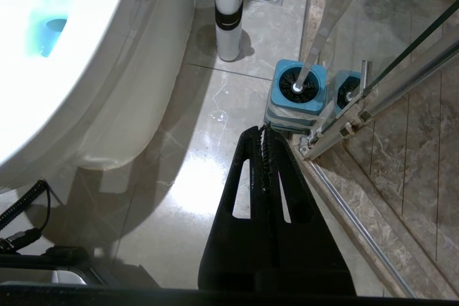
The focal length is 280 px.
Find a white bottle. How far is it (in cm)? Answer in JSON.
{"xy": [225, 52], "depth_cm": 70.7}
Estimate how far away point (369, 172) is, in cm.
66.0
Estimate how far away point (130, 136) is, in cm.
60.0
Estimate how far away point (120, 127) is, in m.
0.552
